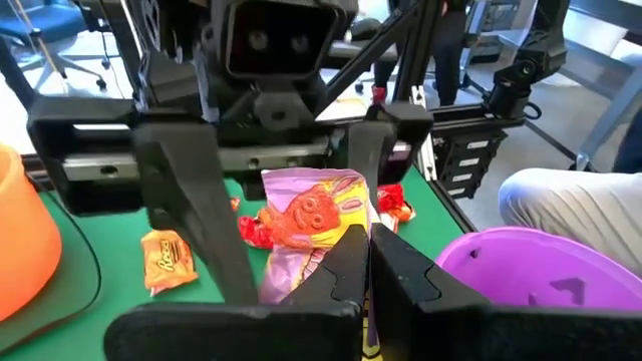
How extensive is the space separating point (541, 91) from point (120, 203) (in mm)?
3180

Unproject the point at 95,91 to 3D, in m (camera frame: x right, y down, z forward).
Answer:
(-1.523, -0.617, 2.148)

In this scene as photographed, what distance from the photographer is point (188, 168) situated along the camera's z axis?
0.12 metres

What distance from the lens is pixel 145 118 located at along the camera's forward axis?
12.6 centimetres

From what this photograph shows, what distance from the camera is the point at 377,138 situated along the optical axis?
15.7 cm

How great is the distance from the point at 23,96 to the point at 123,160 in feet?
6.97

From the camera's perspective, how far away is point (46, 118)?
4.37 inches

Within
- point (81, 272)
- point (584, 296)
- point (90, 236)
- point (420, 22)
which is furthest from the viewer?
point (420, 22)

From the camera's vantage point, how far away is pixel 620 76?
221.7cm

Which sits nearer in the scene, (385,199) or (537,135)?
(385,199)

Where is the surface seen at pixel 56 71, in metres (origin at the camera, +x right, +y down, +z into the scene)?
(-1.785, -0.751, 2.147)

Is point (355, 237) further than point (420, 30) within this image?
No

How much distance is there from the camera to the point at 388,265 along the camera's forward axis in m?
0.07

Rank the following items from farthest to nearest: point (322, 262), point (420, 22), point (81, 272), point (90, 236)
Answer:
point (420, 22), point (90, 236), point (81, 272), point (322, 262)

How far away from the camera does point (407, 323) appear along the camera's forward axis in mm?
62

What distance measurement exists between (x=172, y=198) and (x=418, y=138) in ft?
0.44

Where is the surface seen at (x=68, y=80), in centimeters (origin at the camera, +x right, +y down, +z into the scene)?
(-176.2, -71.4, 221.9)

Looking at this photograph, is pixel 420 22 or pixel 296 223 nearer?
pixel 296 223

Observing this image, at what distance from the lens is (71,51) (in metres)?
2.40

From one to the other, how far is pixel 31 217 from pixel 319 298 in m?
0.38

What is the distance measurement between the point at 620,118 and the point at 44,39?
327.8cm

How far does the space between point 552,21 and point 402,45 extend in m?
0.26

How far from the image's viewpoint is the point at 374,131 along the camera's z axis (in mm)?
157
